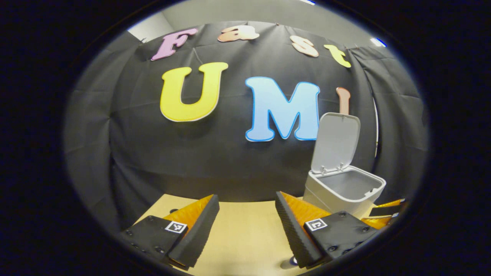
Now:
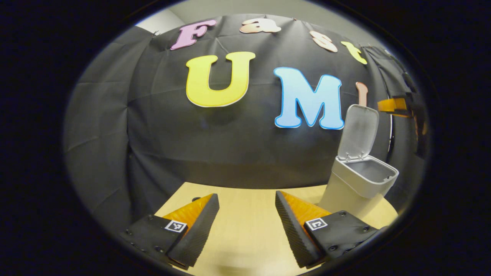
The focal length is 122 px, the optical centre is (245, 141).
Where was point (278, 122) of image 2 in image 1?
[249, 135]
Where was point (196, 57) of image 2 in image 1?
[171, 69]
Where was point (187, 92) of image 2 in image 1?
[161, 106]
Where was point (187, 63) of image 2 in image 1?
[163, 76]
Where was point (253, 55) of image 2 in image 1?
[226, 65]
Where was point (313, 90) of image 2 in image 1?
[288, 100]
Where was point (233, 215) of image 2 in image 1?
hidden
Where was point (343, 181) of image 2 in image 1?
[317, 198]
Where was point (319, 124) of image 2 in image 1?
[294, 135]
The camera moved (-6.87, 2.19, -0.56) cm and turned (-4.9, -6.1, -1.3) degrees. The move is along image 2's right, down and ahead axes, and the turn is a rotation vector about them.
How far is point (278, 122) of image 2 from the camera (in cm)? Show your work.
Same point in image 1: (249, 135)
Lens distortion: small
Without the rotation = (249, 135) rotated by (4.9, 6.1, 1.3) degrees = (262, 125)
Shift in x = 262 − 278 = -16 px
Pixels from centre = 262 − 245 = 17 px
Depth = (focal length × move right − pixels from centre × move ahead) ÷ shift = (122 × (-6.87) − 17 × (-0.56)) ÷ (-16) = (-838.14 − (-9.52)) ÷ (-16) = -828.62 ÷ (-16) = 51.8 cm
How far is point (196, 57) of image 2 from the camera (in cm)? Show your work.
Same point in image 1: (171, 69)
Lens distortion: too large to triangulate
Depth by eye ≈ 46.2 cm
